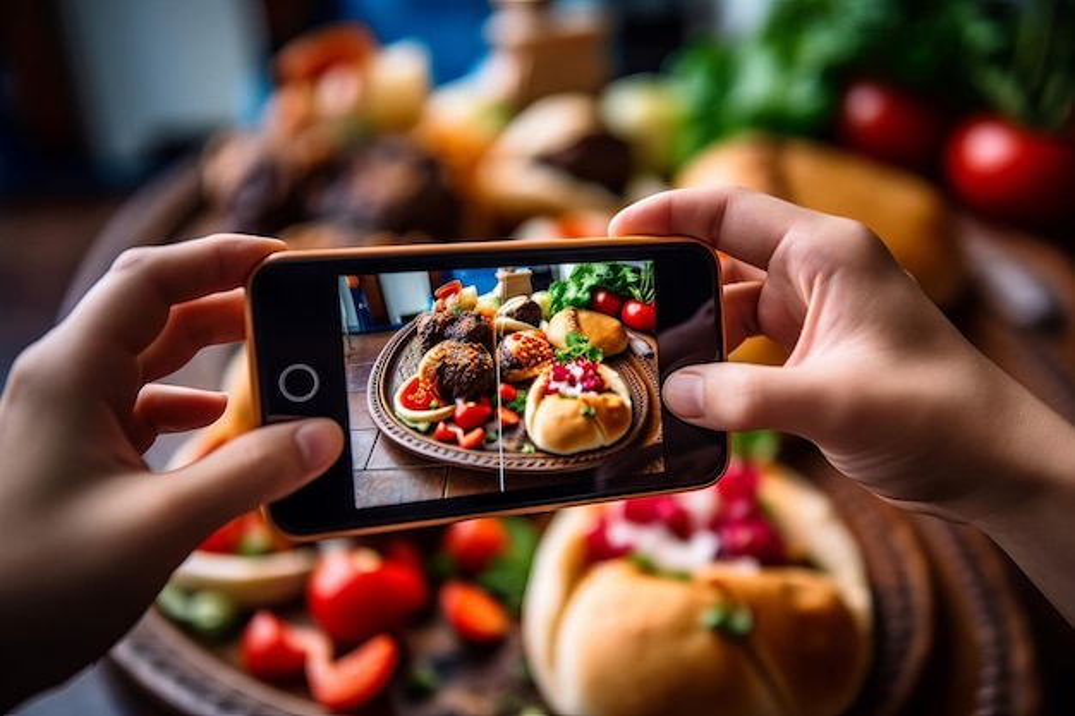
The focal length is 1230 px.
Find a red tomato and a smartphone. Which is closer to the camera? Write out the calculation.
Red tomato: pixel (363, 594), depth ≈ 47.6 cm
Smartphone: pixel (486, 375), depth ≈ 32.0 cm
Comparison: 32.0 < 47.6
Closer: smartphone
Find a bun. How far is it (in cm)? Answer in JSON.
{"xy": [844, 196], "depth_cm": 66.8}
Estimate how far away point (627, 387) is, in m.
0.332
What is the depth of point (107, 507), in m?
0.274
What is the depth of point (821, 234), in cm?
33.0
